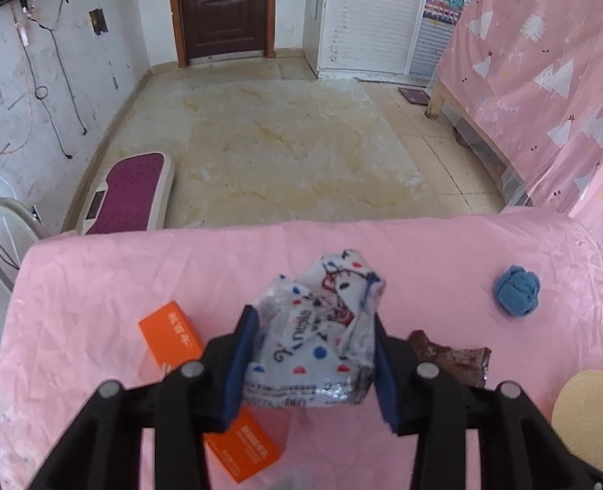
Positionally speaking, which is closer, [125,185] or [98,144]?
[125,185]

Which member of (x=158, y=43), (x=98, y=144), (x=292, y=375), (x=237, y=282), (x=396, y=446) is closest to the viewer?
(x=292, y=375)

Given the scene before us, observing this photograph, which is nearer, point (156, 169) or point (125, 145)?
point (156, 169)

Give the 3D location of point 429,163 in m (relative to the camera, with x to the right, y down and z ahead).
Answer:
(0.712, -0.457, 1.448)

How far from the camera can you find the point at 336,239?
0.18 m

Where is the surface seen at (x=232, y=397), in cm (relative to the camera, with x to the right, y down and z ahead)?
(-2.0, 4.3, 7.2)

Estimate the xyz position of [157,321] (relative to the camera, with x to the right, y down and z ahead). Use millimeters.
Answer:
(-70, 37, 124)

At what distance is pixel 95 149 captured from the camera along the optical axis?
1284 mm

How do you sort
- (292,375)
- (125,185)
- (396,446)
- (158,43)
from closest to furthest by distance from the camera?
(292,375), (396,446), (125,185), (158,43)

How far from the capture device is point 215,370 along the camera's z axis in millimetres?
77

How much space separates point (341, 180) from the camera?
131.9cm

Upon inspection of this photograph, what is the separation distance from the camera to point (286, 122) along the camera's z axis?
1578 millimetres

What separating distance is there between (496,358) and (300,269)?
138mm

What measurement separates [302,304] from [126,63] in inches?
94.87

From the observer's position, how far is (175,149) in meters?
1.42

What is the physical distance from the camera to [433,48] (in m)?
1.79

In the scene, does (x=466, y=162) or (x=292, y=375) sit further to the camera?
(x=466, y=162)

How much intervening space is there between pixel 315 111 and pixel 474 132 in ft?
3.20

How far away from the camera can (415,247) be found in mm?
183

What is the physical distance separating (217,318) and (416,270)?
12.4 cm

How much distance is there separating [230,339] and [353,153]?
147.8 cm

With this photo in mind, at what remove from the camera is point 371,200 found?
49.57 inches

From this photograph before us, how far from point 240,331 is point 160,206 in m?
1.10
